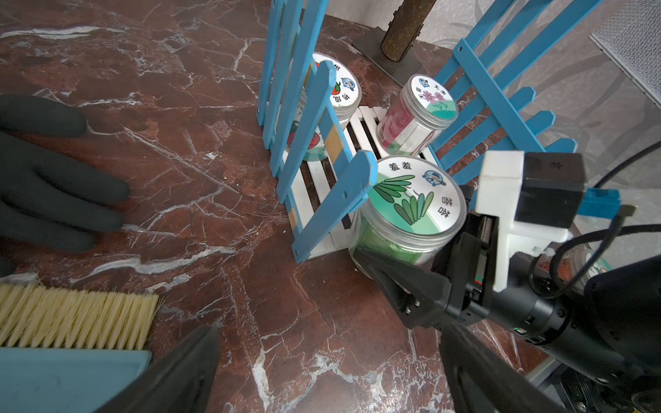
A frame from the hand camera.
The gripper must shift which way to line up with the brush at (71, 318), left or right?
From the hand's current position, the brush at (71, 318) is to the left.

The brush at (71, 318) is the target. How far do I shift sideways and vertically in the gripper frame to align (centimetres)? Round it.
To line the gripper up with the brush at (71, 318) in its own frame, it should move 19 cm left and 6 cm down.

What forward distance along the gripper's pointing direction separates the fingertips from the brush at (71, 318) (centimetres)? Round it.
The forward distance from the fingertips along the approach axis to the brush at (71, 318) is 6 cm.

